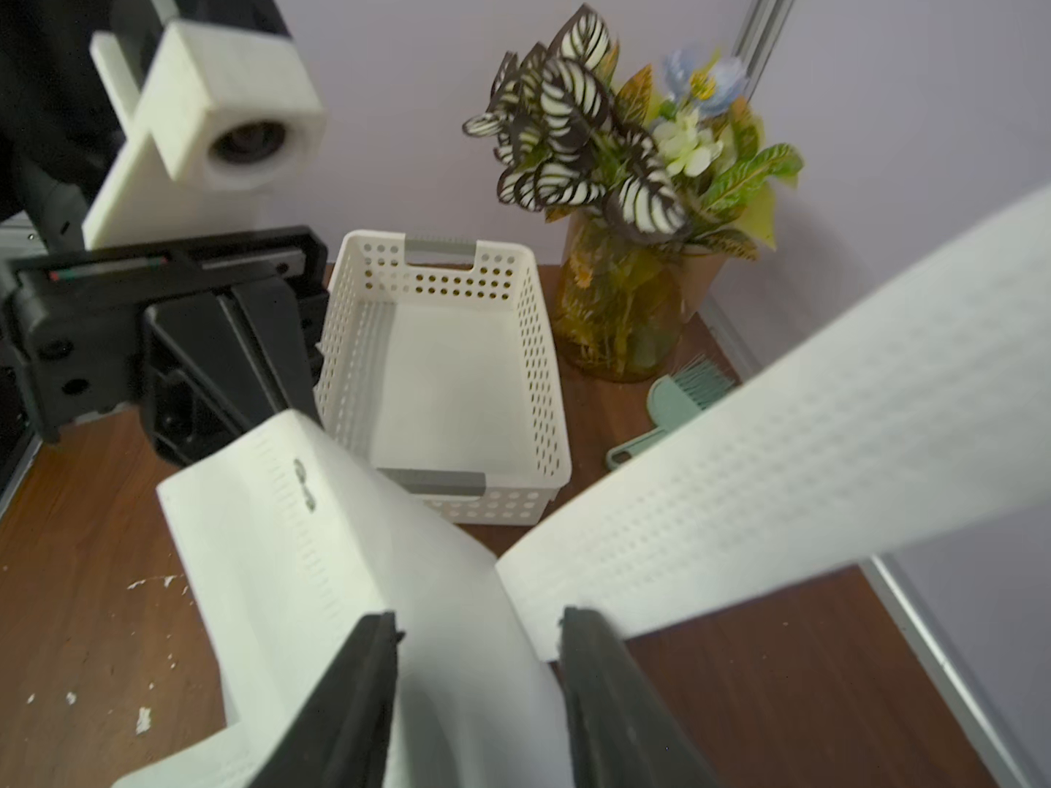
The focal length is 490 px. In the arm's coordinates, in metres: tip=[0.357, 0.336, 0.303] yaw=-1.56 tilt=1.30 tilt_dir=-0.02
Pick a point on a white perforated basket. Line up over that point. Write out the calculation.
White perforated basket: pixel (439, 397)
Spot straight below the gripper: (456, 654)
Gap right in the image ≈ 0.010 m, ignoring height (the point only appears left of the landing spot because of the viewpoint)
Gap up in the image ≈ 0.325 m
Image right, in the arm's axes = (cos(yaw), sin(yaw)) = (cos(-1.56), sin(-1.56)) = (0.011, -1.000)
Image up, in the arm's axes = (-sin(yaw), cos(yaw)) = (1.000, 0.011)
Move = gap right * image right + gap up * image up = 0.010 * (0.011, -1.000) + 0.325 * (1.000, 0.011) = (0.325, -0.006) m
New position = tip + move = (0.357, 0.336) + (0.325, -0.006) = (0.682, 0.330) m
Length of the move = sqrt(0.325^2 + (-0.006)^2) = 0.325 m
Lined up to begin with (within 0.02 m)? 0.325 >= 0.02, so no
